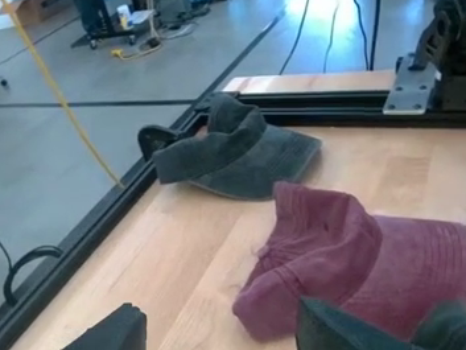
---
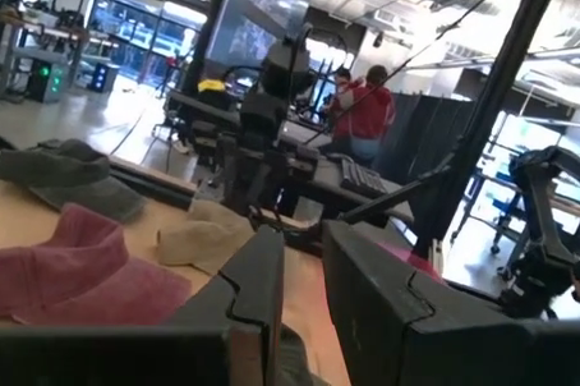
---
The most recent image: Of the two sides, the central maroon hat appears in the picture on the left.
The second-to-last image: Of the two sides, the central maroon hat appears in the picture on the right.
